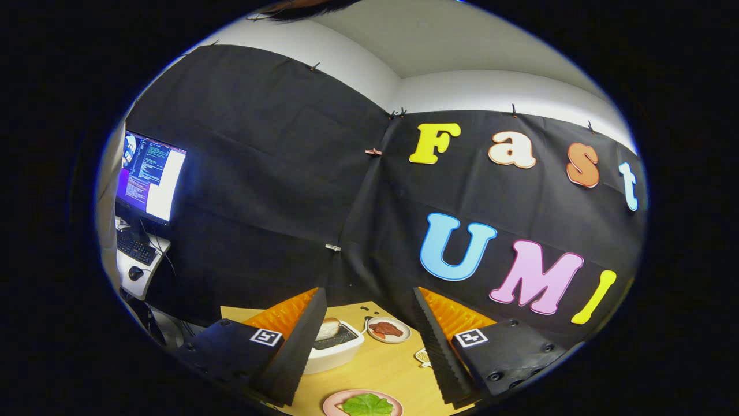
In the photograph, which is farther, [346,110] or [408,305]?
[346,110]

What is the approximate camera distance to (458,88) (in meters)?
0.998

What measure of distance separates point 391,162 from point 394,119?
0.444 metres

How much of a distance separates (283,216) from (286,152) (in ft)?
1.210

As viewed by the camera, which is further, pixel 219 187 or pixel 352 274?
pixel 352 274

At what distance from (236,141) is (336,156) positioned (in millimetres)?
566

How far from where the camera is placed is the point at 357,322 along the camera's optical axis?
67.4 cm

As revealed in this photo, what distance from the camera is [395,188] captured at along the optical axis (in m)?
1.059

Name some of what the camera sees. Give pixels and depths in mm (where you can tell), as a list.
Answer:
- pink plate (332, 403)
- monitor (149, 178)
- greens (368, 405)
- small plate (388, 330): 633 mm
- keyboard (134, 247)
- white toaster (332, 350): 318 mm

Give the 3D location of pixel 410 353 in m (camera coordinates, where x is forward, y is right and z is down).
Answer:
(0.516, 0.132, 0.591)

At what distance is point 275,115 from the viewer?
0.710m

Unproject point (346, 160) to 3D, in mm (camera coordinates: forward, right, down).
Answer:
(1072, -168, -376)

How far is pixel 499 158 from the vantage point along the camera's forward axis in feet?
2.293

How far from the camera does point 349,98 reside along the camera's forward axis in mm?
982

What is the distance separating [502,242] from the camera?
0.617 m

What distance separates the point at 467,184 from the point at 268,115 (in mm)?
1024

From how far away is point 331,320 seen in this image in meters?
0.448

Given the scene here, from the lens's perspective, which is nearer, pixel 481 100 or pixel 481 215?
pixel 481 215
